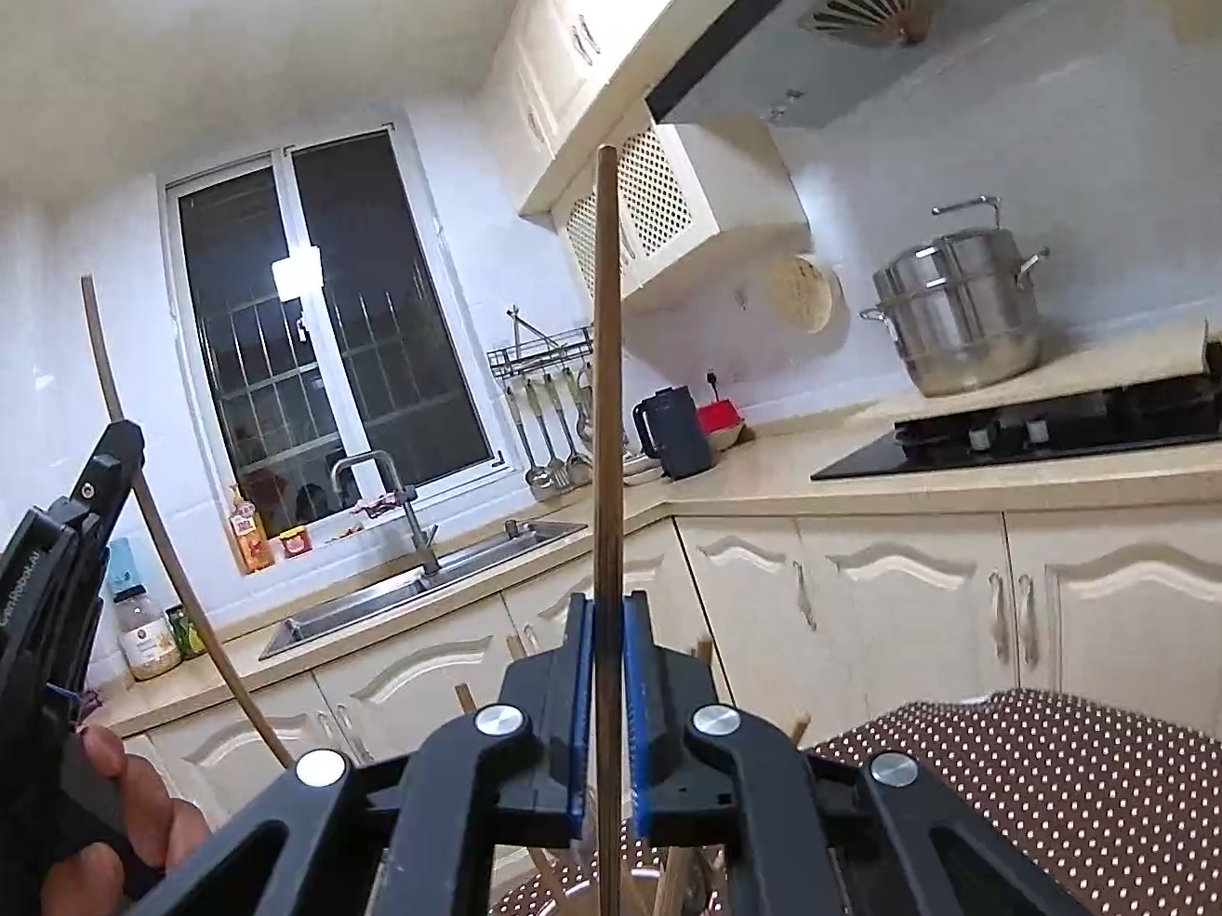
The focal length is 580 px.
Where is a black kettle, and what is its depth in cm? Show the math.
Position in the image: (669, 430)
Edge pixels: (642, 445), (699, 424)
Size in pixels = √((699 - 642)² + (445 - 424)²) = 61 px
Physical size ≈ 16.3 cm
Distance = focal length · physical size / size in pixels = 580 · 16.3 / 61 = 155.0 cm
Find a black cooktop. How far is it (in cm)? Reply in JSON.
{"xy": [1030, 433], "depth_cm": 61.4}
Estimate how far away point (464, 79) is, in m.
1.687
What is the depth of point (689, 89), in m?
0.868
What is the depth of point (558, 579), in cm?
119.1
